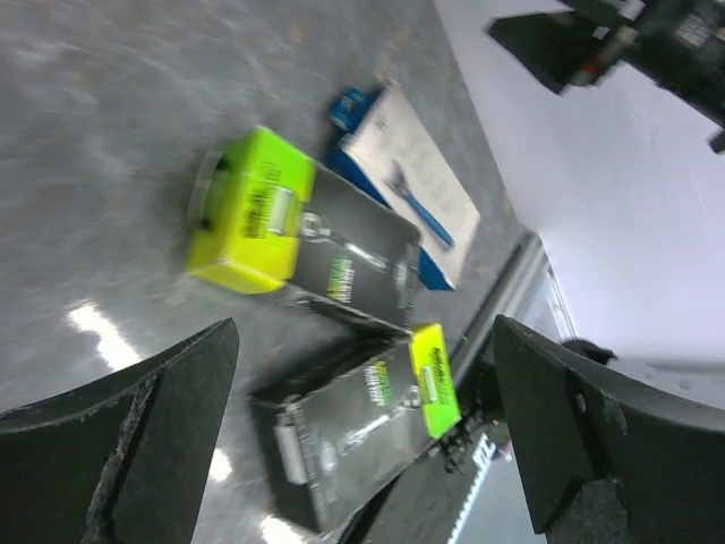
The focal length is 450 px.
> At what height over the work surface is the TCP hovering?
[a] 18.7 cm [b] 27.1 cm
a
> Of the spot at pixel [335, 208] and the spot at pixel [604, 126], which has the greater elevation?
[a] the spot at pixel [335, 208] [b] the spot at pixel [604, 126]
b
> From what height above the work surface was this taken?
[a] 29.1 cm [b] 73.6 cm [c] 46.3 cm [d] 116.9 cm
a
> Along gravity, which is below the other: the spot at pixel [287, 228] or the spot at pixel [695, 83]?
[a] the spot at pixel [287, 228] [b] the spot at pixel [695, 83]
a
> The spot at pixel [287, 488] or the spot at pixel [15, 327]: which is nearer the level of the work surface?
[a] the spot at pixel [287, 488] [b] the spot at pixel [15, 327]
b
